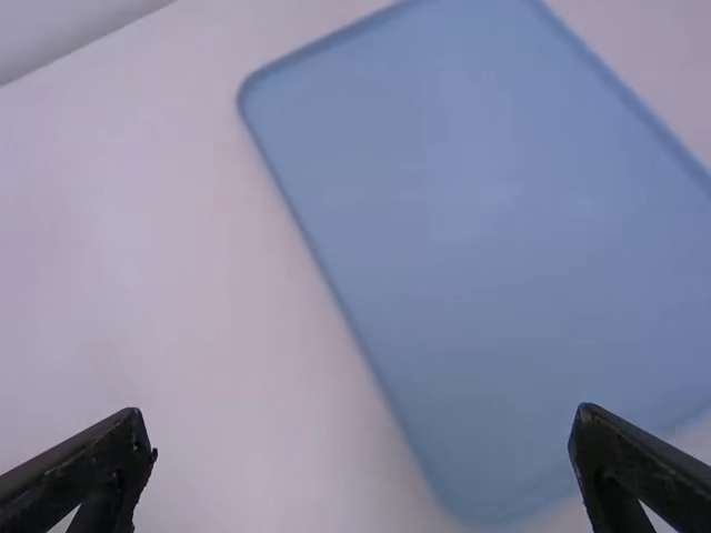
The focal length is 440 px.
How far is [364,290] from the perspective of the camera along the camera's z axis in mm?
312

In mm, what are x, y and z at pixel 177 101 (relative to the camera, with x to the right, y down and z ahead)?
(-160, -151, 385)

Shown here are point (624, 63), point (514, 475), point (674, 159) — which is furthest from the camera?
point (624, 63)

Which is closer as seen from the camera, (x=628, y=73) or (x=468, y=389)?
(x=468, y=389)

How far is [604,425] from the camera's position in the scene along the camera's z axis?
0.268ft

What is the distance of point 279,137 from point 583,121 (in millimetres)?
240

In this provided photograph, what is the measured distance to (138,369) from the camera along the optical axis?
12.34 inches

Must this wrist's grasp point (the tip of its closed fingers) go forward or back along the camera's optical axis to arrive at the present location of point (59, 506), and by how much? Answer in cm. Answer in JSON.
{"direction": "back", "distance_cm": 2.6}

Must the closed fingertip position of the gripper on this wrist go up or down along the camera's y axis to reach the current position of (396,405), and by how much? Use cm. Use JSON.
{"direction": "down", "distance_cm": 5.3}

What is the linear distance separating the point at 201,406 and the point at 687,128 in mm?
406

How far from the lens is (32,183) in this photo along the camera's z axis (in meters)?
0.374

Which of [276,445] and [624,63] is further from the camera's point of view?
[624,63]

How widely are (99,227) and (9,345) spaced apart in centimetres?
11.1

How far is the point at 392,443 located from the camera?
28.1cm

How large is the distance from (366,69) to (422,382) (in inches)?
10.36

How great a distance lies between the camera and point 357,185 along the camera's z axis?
13.32 inches

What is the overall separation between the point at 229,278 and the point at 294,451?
0.133 metres

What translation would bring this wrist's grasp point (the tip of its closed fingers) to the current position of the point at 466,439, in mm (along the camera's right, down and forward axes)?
(68, 71, 179)

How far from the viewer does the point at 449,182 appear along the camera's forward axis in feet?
1.084

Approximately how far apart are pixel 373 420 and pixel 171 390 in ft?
0.473

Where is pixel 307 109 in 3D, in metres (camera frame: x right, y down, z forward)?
(-0.042, -0.137, 0.365)

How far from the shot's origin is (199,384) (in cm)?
30.5

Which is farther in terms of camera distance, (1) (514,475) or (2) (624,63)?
(2) (624,63)

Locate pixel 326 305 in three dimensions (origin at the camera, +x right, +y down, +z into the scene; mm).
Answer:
(-22, 24, 313)

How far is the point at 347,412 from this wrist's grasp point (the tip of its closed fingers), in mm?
203

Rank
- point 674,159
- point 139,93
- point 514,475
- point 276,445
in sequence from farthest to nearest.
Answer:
point 139,93, point 674,159, point 276,445, point 514,475

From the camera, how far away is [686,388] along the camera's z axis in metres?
0.268
